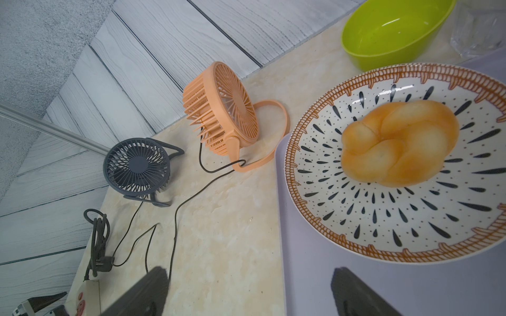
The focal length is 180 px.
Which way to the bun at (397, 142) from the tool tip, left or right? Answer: Right.
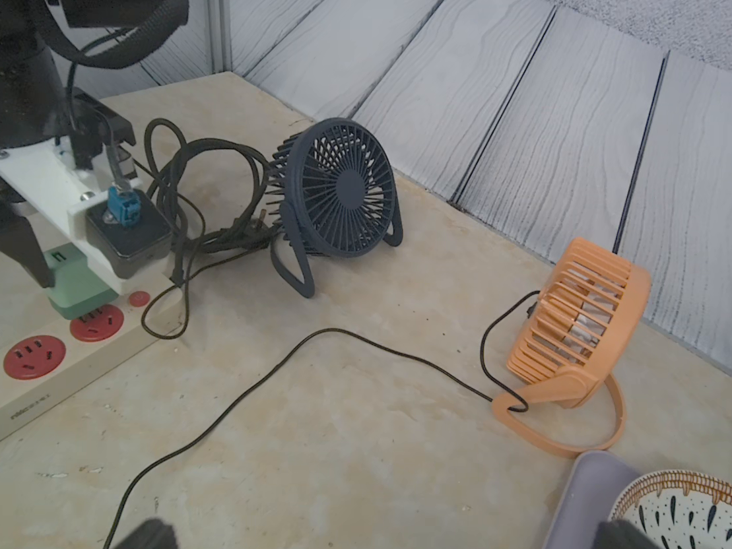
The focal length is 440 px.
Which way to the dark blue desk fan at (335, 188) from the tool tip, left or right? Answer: Left.
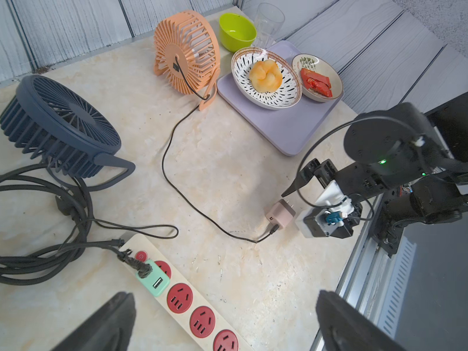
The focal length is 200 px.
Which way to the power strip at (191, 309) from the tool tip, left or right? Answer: Left.
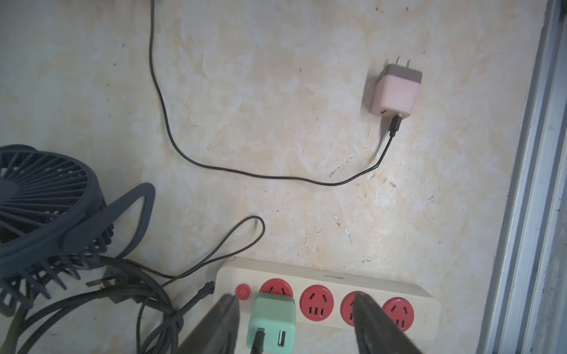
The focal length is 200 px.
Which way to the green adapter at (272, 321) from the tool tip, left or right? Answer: Left.
